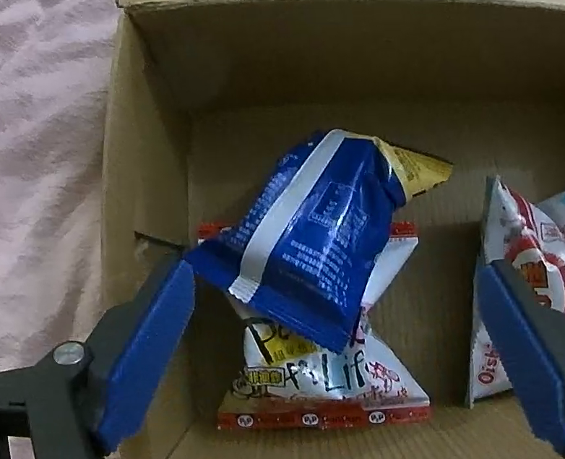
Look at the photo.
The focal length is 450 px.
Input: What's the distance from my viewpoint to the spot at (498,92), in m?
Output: The range from the camera to the spot at (498,92) is 0.228 metres.
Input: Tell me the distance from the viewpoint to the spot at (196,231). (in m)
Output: The camera is separated from the spot at (196,231) by 0.239 metres.
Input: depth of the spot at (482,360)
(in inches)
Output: The spot at (482,360) lies at roughly 8.0 inches from the camera.
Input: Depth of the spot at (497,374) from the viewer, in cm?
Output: The camera sees the spot at (497,374) at a depth of 20.2 centimetres.
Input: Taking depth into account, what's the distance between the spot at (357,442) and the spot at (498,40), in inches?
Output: The estimated distance from the spot at (498,40) to the spot at (357,442) is 7.6 inches.
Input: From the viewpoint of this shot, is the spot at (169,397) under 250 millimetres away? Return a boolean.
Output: true
